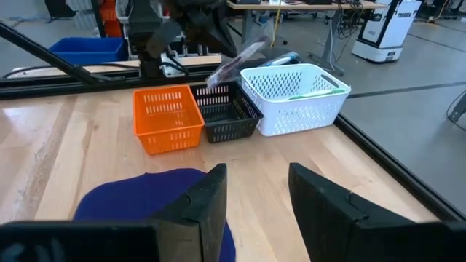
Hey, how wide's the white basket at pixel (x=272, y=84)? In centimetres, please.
about 19.0cm
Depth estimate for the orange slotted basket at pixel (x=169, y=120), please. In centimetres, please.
about 49.1cm
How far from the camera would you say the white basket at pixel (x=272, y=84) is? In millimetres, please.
about 551mm
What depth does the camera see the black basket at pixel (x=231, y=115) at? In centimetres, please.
about 52.5cm
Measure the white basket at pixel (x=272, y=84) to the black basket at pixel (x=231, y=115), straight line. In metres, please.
about 0.124m
